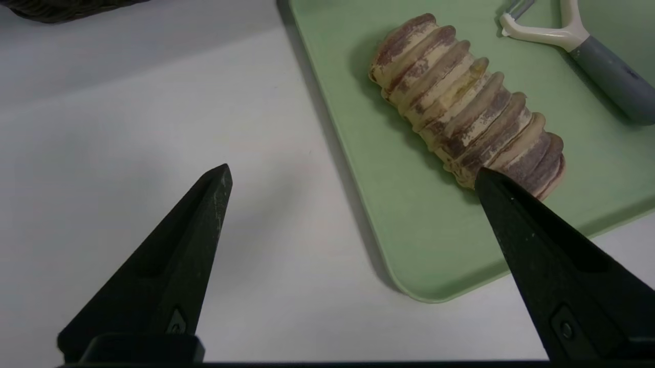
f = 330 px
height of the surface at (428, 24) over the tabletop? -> 0.04 m.
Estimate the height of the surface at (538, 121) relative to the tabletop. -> 0.04 m.
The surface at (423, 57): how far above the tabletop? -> 0.04 m.
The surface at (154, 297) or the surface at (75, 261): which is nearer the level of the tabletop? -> The surface at (75, 261).
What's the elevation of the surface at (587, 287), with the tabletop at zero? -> 0.17 m.
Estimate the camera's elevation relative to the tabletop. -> 0.23 m.
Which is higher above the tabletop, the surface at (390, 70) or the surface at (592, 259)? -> The surface at (592, 259).
